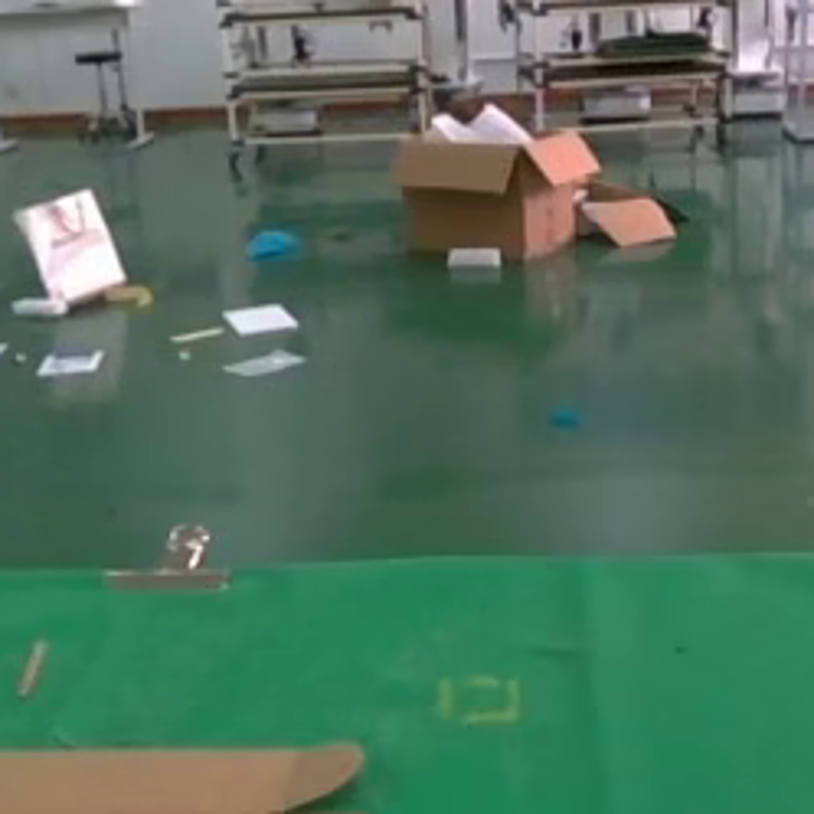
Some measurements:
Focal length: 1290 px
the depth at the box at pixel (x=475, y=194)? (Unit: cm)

Roughly 423.8 cm

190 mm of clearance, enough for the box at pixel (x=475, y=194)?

No

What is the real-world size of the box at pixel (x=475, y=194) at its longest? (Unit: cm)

Roughly 56.3 cm

